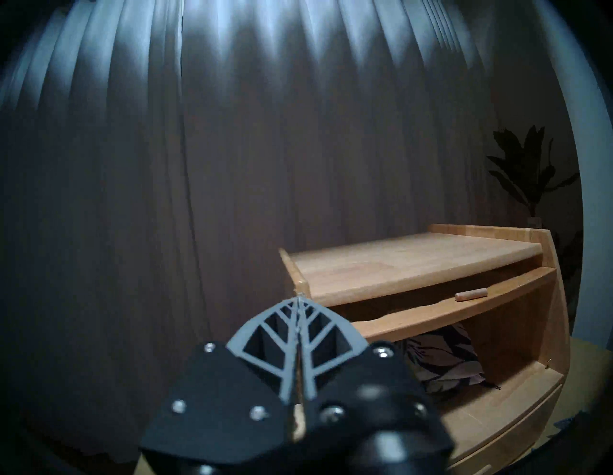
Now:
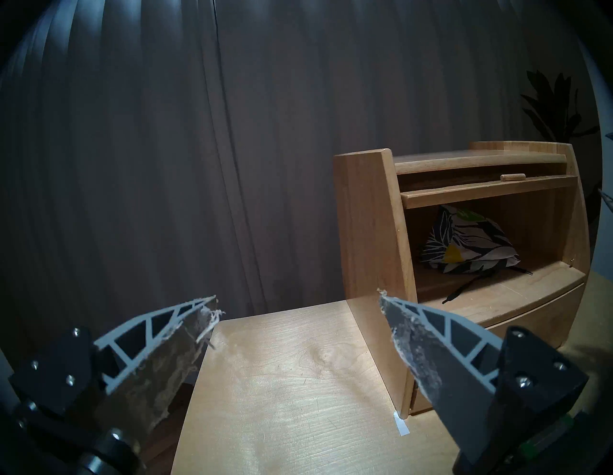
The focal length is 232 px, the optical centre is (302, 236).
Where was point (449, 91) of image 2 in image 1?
[411, 161]
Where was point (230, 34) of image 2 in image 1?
[195, 106]
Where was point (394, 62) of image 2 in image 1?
[356, 136]
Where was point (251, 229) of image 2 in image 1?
[207, 305]
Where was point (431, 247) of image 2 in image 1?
hidden
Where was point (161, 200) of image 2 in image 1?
[113, 271]
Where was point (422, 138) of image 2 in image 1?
[386, 210]
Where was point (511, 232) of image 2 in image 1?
[479, 325]
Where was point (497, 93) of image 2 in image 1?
[462, 159]
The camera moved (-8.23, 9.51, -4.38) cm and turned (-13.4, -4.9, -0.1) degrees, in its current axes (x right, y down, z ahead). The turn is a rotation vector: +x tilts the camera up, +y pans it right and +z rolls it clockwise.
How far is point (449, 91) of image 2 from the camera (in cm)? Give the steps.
In image 1: (411, 161)
Lens distortion: too large to triangulate
Estimated depth ≈ 104.4 cm
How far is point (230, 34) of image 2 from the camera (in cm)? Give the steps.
In image 1: (195, 106)
Lens distortion: too large to triangulate
Estimated depth ≈ 87.2 cm
